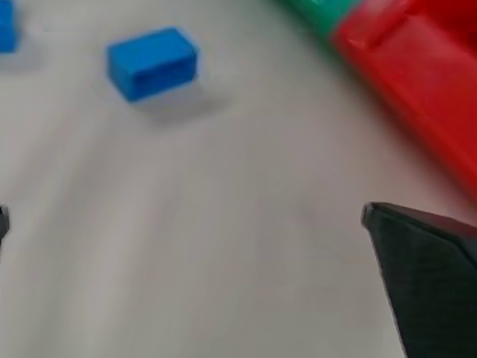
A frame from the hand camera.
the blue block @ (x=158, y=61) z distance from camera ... 21 cm
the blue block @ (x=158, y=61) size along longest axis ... 4 cm
